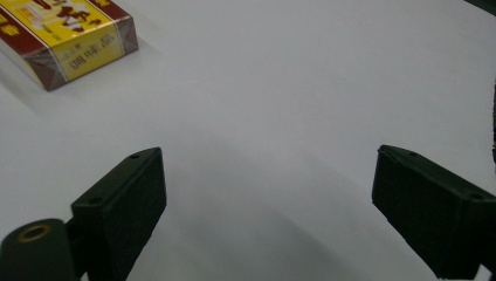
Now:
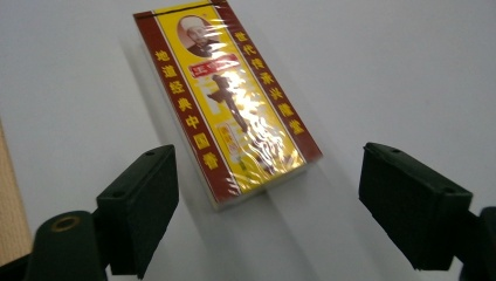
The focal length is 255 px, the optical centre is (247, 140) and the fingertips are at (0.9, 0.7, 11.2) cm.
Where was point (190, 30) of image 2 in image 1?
out of view
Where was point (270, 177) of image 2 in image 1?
[79, 34]
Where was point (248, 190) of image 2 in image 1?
[58, 46]
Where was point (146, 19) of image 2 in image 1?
out of view
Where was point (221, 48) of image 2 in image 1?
out of view
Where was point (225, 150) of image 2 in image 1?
[26, 22]
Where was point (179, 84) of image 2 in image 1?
out of view
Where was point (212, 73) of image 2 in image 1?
out of view
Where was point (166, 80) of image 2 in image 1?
out of view
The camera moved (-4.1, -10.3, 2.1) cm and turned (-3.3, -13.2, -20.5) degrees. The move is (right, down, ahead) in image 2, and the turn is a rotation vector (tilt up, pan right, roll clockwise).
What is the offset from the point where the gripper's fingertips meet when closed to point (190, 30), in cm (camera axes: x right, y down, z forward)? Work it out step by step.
Same point in image 1: out of view, so can't triangulate
Estimated depth: about 14.9 cm
Right of the camera = (x - centre x) * depth / focal length = (190 - 247) * 14.9 / 255 = -3.3 cm
Down from the camera = (y - centre y) * depth / focal length = (30 - 140) * 14.9 / 255 = -6.4 cm
Offset = (right, down, depth) - fingertips = (-3.3, -6.4, 14.9) - (0.9, 0.7, 11.2) = (-4.2, -7.1, 3.7) cm
Is that point where the fingertips would close? no
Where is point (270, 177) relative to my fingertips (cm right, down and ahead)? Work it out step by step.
Same point in image 1: (79, 34)
Lens distortion: small
Corrected for the turn = (79, 34) rotated by (3.3, 13.2, 20.5) degrees = (193, -11)
Disparity in y = -11 - 177 = -188 px
Pixels from centre = -11 - 140 = -151 px
Depth = (focal length * move down - pixels from centre * move ahead) / disparity = (255 * (-10.3) - (-151) * 2.1) / (-188) = (-2626.5 - (-317.1)) / (-188) = -2309.4 / (-188) = 12.3 cm
Right of the camera = (x - centre x) * depth / focal length = (270 - 247) * 12.3 / 255 = 1.1 cm
Down from the camera = (y - centre y) * depth / focal length = (177 - 140) * 12.3 / 255 = 1.8 cm
Offset = (right, down, depth) - fingertips = (1.1, 1.8, 12.3) - (0.9, 0.7, 11.2) = (0.2, 1.1, 1.1) cm
Is that point where the fingertips would close? maybe
